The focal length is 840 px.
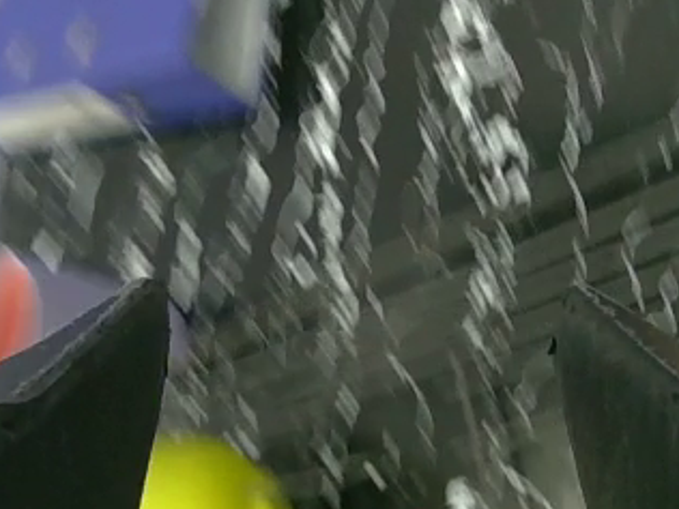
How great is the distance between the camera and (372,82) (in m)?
0.513

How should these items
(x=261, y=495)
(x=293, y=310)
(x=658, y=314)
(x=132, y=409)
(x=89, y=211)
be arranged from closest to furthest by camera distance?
1. (x=132, y=409)
2. (x=658, y=314)
3. (x=261, y=495)
4. (x=293, y=310)
5. (x=89, y=211)

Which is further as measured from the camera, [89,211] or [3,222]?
[3,222]

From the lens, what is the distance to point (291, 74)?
0.557 meters

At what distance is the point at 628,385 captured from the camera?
4.15 inches

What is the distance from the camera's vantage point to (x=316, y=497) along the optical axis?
48.7cm

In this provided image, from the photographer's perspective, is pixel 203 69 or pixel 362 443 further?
pixel 203 69

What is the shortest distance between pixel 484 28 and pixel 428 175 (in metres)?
0.089

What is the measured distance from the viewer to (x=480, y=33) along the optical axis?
46.9cm

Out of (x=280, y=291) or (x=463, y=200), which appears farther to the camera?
(x=280, y=291)

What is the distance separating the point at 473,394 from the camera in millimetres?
436

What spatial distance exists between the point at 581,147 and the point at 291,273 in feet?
0.648

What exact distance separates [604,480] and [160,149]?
0.550m

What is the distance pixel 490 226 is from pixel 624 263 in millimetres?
75

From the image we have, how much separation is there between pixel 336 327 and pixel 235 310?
0.085 metres

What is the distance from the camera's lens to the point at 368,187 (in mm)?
500

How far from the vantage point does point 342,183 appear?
1.688 feet

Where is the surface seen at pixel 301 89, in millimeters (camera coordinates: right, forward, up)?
(-25, 549, 109)

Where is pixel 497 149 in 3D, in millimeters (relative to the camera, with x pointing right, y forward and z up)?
(85, 450, 57)

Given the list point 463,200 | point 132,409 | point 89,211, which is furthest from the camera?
point 89,211

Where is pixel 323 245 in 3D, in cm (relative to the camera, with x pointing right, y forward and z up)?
(-1.0, 51.5, 0.6)

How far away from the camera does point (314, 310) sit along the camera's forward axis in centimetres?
51.1

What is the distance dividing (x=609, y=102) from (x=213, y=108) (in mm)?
286
